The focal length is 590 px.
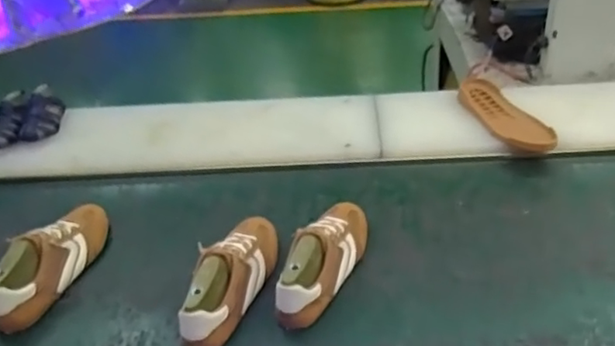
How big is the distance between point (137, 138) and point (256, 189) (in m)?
0.319

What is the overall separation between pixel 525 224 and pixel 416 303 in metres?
0.285

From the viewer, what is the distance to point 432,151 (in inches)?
46.63

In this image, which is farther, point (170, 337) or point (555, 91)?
point (555, 91)

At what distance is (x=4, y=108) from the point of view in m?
1.332

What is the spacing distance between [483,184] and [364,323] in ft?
1.343

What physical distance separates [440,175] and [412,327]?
15.20 inches

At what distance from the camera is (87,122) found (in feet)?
4.384

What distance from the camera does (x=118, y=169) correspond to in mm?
1304

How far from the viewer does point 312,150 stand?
1.257 metres

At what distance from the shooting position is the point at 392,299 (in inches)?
35.78

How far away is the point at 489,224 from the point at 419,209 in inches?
5.11

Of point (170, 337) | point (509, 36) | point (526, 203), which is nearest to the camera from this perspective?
point (170, 337)

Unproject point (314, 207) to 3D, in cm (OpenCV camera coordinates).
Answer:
(1.6, 6.6, 110.1)

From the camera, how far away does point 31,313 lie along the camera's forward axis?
3.053 ft

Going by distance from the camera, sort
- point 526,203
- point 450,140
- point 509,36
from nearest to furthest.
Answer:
point 526,203 < point 450,140 < point 509,36

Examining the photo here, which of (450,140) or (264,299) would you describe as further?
(450,140)

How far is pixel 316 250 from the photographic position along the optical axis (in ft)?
2.906

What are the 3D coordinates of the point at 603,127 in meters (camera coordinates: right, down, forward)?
(0.640, -0.097, 1.226)

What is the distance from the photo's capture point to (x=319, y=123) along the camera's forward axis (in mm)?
1267

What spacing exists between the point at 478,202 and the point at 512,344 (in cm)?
33.3

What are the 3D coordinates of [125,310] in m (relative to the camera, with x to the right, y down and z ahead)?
(-0.287, 0.220, 0.942)

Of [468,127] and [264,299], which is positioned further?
[468,127]
